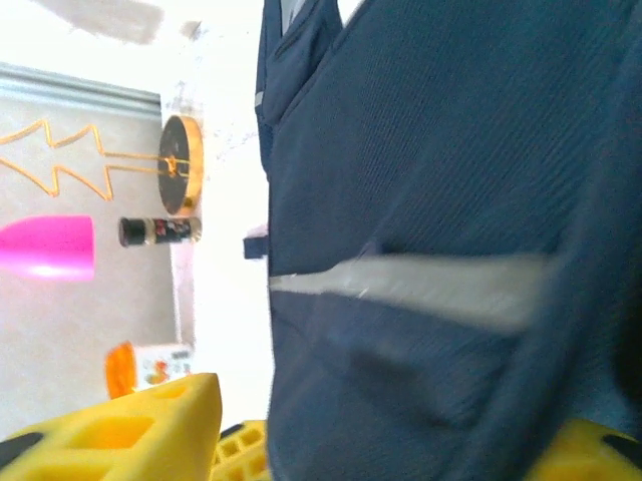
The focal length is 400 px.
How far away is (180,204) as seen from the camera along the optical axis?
1.941ft

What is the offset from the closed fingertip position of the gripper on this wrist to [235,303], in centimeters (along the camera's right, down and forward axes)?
(-10.9, 3.9, 40.6)

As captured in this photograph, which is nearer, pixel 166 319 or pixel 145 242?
pixel 145 242

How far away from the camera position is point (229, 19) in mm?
493

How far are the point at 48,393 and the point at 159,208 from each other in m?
0.357

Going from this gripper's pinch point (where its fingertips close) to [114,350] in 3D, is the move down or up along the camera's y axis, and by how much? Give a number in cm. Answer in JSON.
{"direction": "down", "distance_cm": 12.0}

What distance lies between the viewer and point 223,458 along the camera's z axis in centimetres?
20.3

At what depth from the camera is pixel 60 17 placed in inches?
20.92

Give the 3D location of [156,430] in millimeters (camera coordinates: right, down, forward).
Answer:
(-27, 31, 65)

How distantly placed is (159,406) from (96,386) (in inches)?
27.98

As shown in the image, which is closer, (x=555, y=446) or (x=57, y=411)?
(x=555, y=446)

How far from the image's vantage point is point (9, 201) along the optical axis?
0.620 meters

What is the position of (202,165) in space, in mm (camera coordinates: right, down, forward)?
(-171, -113, 569)

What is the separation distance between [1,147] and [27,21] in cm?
20.7

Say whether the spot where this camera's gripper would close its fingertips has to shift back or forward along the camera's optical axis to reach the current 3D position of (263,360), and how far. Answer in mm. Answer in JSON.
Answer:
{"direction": "forward", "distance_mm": 354}

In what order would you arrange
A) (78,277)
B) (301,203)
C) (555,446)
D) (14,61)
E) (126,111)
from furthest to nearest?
(126,111)
(14,61)
(78,277)
(301,203)
(555,446)

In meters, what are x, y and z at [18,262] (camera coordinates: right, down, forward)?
(-0.360, 0.022, 0.466)

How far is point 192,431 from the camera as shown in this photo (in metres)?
0.076

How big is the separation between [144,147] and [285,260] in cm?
66.2

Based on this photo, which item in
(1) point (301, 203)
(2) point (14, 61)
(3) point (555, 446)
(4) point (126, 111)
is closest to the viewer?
(3) point (555, 446)

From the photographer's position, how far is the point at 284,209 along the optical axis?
0.733 ft

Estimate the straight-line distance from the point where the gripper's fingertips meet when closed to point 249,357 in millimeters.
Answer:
403

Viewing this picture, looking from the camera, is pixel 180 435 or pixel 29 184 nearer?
pixel 180 435

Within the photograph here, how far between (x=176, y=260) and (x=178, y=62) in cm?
32.8

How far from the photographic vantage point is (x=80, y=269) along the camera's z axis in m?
0.495

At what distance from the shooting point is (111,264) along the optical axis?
69.8 cm

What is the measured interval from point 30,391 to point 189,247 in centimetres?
32.6
